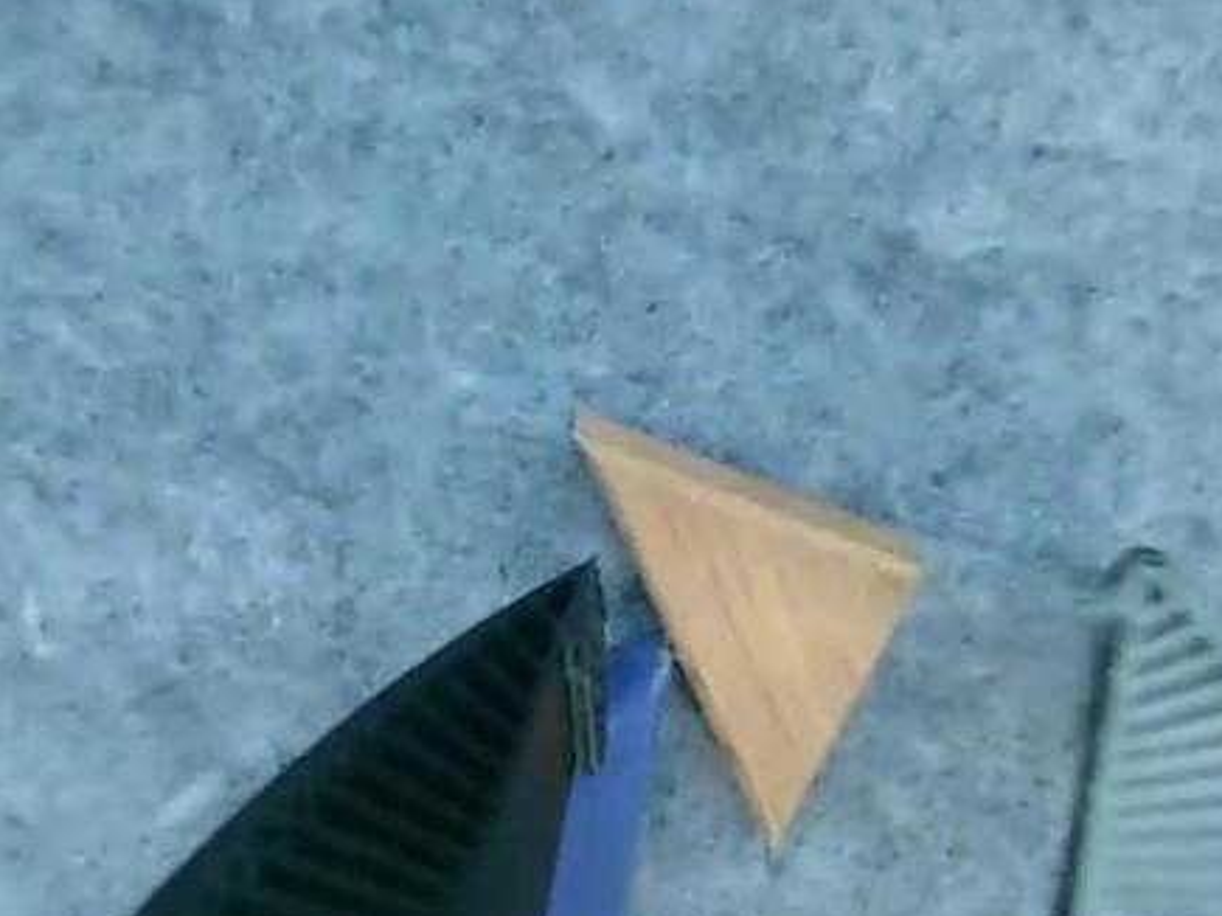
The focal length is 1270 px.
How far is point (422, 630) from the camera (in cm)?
12.6
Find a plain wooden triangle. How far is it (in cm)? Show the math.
Position in the image: (757, 599)
Edges: (667, 632), (891, 528)
Apparent size = √((891 − 667)² + (632 − 528)²) = 247 px
Physical size ≈ 2.3 cm
Depth = focal length × physical size ÷ apparent size = 1270 × 2.3 ÷ 247 = 11.8 cm
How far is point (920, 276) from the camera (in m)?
0.112
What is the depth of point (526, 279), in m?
0.112
